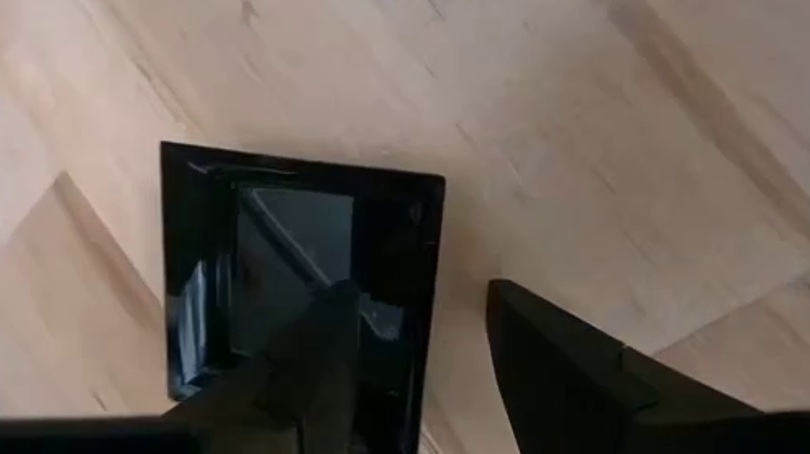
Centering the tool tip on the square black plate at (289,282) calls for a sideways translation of 3 cm left.
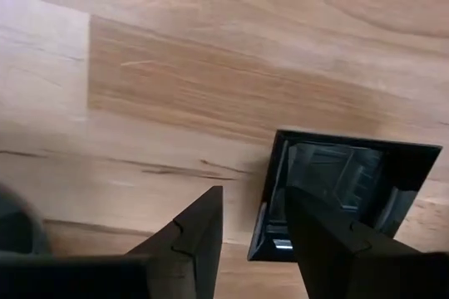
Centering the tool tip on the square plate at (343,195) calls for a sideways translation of 4 cm right.
